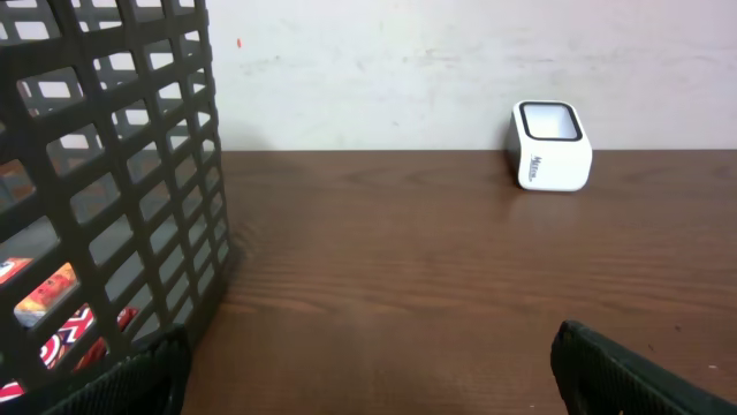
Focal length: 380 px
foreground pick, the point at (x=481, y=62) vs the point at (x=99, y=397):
point at (x=99, y=397)
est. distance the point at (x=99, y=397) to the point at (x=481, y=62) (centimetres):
58.3
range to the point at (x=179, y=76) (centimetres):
21.0
